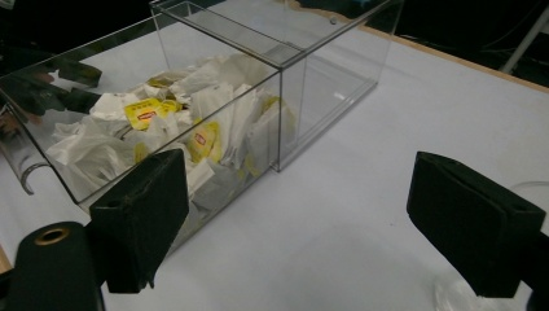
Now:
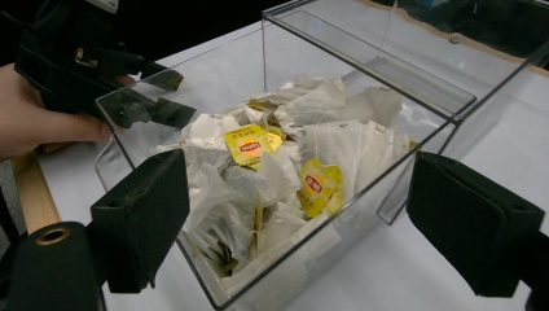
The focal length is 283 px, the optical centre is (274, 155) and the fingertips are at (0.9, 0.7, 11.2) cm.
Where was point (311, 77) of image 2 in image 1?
[205, 58]
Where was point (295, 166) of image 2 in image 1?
[183, 126]
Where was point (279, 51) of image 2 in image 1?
[180, 41]
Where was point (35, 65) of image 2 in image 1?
out of view
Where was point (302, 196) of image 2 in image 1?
[193, 151]
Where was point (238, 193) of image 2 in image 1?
[121, 141]
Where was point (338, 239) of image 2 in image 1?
[212, 173]
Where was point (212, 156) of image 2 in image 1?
[111, 124]
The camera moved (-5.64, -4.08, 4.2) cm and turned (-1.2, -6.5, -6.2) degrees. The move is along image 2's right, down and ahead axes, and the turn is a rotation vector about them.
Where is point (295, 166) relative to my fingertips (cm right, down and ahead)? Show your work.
Same point in image 1: (183, 126)
Lens distortion: small
Corrected for the turn = (183, 126) rotated by (1.2, 6.5, 6.2) degrees = (221, 113)
Parallax in x = 221 - 295 = -74 px
Pixels from centre = 221 - 274 = -53 px
Depth = (focal length * move right - pixels from centre * move ahead) / parallax = (283 * (-5.64) - (-53) * 4.2) / (-74) = (-1596.12 - (-222.6)) / (-74) = -1373.52 / (-74) = 18.6 cm
Right of the camera = (x - centre x) * depth / focal length = (295 - 274) * 18.6 / 283 = 1.4 cm
Down from the camera = (y - centre y) * depth / focal length = (166 - 155) * 18.6 / 283 = 0.7 cm
From the fingertips = (right, down, depth) - fingertips = (1.4, 0.7, 18.6) - (0.9, 0.7, 11.2) = (0.5, 0.0, 7.4) cm
Would closing now pinch that exact spot? no
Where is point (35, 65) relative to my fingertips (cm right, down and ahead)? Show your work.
Same point in image 1: out of view, so can't triangulate
Depth by eye ~ 20.7 cm
Right of the camera ~ -17.7 cm
Down from the camera ~ -6.7 cm
From the fingertips = (right, down, depth) - fingertips = (-17.7, -6.7, 20.7) - (0.9, 0.7, 11.2) = (-18.6, -7.4, 9.5) cm
Would closing now pinch that exact spot? no
